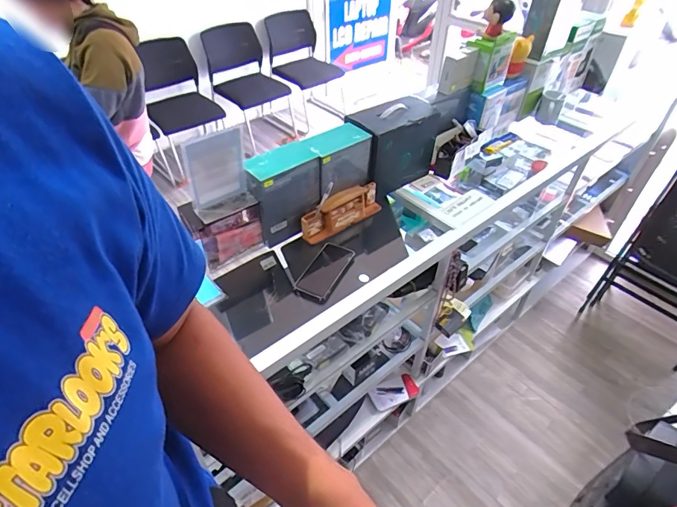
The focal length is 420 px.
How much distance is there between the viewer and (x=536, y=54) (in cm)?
145.6

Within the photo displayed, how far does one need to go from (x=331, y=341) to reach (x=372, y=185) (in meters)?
0.423

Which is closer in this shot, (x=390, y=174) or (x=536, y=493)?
(x=390, y=174)

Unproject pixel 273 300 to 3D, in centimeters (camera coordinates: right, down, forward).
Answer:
(-18.6, 13.3, 119.7)

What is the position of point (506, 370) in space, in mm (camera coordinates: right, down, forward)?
(816, 566, 2042)

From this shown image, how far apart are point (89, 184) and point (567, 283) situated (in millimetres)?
2501

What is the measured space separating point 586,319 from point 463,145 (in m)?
1.266

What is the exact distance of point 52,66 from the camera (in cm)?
19.0

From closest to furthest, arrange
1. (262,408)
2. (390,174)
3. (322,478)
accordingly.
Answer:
(322,478) → (262,408) → (390,174)

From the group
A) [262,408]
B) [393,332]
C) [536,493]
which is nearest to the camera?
[262,408]

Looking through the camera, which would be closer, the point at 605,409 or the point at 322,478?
the point at 322,478

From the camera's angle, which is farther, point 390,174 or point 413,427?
point 413,427

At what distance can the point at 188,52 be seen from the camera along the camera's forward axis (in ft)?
8.390

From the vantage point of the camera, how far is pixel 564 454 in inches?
68.06

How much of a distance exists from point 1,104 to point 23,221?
0.165 feet

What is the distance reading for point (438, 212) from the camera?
113.7 centimetres

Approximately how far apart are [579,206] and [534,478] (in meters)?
1.261

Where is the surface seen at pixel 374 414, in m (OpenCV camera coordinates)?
(0.129, 0.577, 1.502)

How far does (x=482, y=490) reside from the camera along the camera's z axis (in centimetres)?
166.3

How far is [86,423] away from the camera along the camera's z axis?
15.7 centimetres

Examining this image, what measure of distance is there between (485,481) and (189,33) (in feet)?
9.220

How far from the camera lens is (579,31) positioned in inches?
54.82

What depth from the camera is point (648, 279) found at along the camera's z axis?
77.27 inches
